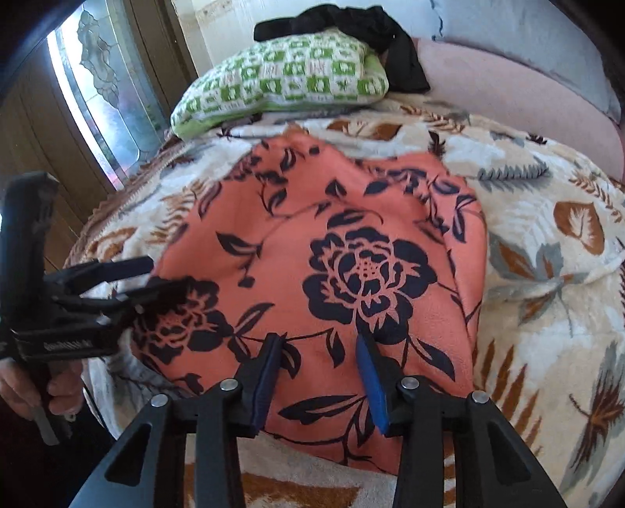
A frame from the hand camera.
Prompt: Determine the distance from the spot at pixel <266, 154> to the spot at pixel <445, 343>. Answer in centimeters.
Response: 21.6

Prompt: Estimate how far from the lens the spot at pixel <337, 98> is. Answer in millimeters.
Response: 368

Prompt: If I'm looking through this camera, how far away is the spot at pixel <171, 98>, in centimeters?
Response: 68.5

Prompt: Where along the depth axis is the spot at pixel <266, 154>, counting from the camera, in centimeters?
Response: 21.0

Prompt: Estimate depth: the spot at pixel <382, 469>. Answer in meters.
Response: 0.081

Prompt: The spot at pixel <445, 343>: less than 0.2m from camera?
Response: Yes

